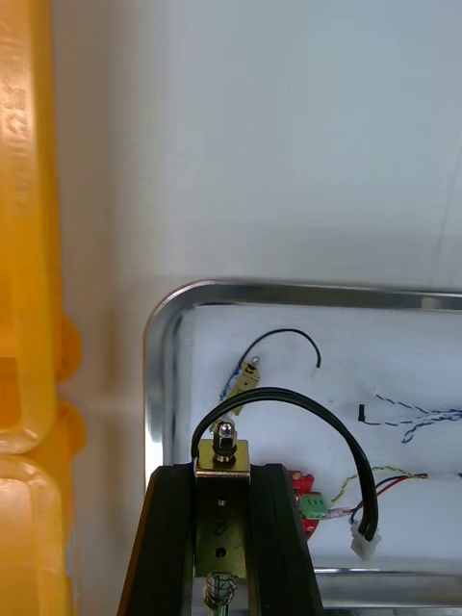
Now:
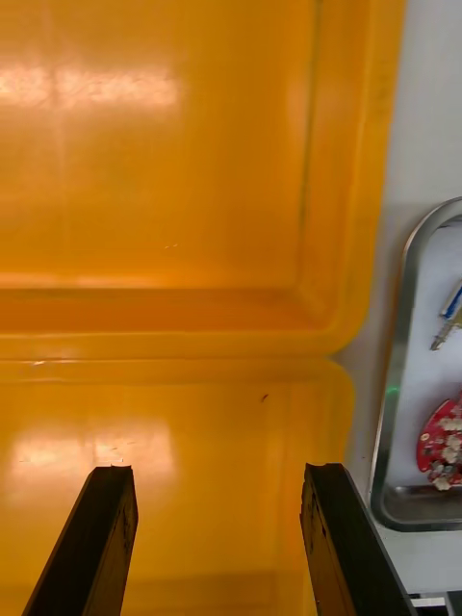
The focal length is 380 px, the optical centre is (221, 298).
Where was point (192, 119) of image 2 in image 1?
out of view
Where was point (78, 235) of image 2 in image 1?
out of view
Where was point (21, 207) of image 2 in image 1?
out of view
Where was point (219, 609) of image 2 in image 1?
out of view
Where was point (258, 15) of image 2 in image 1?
out of view
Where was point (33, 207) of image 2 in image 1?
out of view
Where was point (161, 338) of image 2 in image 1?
out of view
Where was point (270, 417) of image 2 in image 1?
hidden
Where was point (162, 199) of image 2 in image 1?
out of view
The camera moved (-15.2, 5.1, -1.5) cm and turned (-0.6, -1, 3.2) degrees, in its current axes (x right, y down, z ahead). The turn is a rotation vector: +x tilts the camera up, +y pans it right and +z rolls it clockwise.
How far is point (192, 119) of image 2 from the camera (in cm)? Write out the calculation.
Match in image 1: out of view, so can't triangulate
Depth ~ 22.7 cm
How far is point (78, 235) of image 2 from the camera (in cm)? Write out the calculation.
Match in image 1: out of view, so can't triangulate
Depth ~ 24.1 cm
